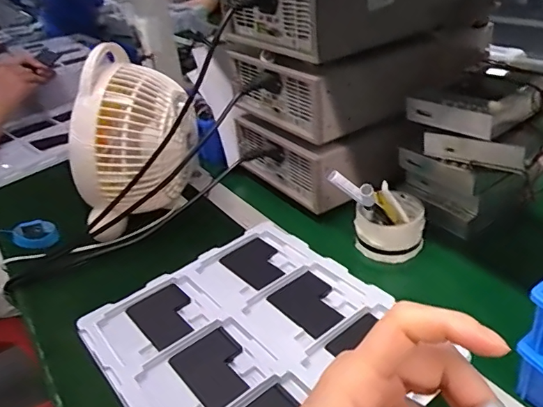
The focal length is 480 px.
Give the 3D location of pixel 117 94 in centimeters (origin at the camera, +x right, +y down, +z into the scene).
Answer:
(-19.0, -13.5, 59.6)

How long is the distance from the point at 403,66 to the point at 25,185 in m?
0.706

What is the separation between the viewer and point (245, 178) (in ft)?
2.698

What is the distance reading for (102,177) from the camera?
2.034ft

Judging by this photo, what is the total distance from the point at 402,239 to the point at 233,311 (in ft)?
0.733

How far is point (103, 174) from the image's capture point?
61.4 centimetres

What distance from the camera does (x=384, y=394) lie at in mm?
209

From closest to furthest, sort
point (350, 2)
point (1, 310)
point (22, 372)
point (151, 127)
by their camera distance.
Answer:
point (350, 2)
point (151, 127)
point (1, 310)
point (22, 372)

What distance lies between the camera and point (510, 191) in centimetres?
63.7

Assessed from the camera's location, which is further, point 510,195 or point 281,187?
point 281,187

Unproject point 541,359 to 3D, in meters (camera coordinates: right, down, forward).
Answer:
(0.219, 0.127, 0.391)

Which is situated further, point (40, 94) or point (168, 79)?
point (40, 94)

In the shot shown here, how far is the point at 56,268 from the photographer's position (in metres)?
0.629

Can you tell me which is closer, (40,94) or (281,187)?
(281,187)

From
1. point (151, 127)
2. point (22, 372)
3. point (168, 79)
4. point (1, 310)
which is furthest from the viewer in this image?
point (22, 372)

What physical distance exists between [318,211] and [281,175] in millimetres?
82

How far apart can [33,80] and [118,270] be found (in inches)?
23.17

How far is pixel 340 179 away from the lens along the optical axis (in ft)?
1.899

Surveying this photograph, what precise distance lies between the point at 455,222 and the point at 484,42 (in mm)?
294

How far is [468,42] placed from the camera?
2.187 feet

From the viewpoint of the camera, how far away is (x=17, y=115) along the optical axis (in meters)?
1.068

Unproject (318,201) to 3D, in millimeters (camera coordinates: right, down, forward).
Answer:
(65, -2, 663)

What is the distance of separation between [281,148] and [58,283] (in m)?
0.349
